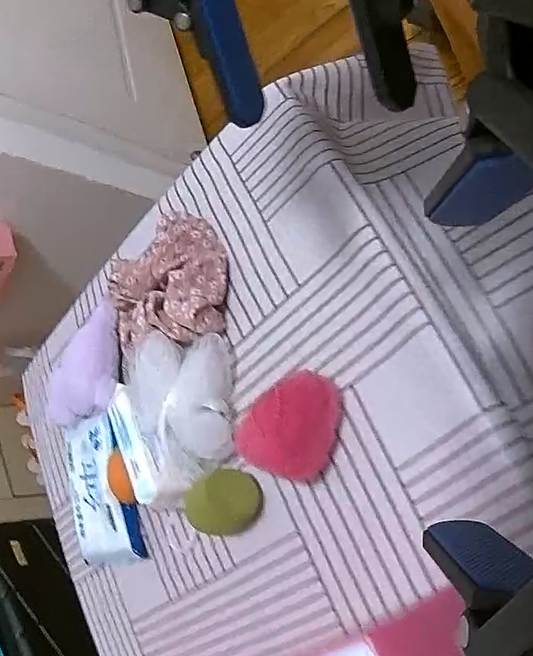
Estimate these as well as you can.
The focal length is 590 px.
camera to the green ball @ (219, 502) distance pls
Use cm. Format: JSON {"value_cm": 34.1}
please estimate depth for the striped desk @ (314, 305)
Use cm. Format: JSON {"value_cm": 35.5}
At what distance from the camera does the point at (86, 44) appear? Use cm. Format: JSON {"value_cm": 121.5}
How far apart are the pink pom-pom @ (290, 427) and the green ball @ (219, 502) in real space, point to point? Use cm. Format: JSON {"value_cm": 7.3}
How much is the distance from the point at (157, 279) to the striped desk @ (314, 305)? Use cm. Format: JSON {"value_cm": 11.5}
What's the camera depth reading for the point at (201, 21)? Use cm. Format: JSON {"value_cm": 19.2}
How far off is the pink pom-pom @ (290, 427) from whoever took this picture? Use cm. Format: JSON {"value_cm": 30.8}
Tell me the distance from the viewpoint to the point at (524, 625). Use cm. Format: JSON {"value_cm": 7.2}
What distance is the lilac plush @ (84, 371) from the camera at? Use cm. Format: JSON {"value_cm": 44.1}
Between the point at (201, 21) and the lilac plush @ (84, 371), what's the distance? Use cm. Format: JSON {"value_cm": 31.0}
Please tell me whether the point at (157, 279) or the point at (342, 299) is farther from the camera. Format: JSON {"value": "point at (157, 279)"}
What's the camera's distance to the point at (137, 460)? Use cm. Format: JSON {"value_cm": 37.8}
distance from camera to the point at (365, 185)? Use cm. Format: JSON {"value_cm": 34.8}
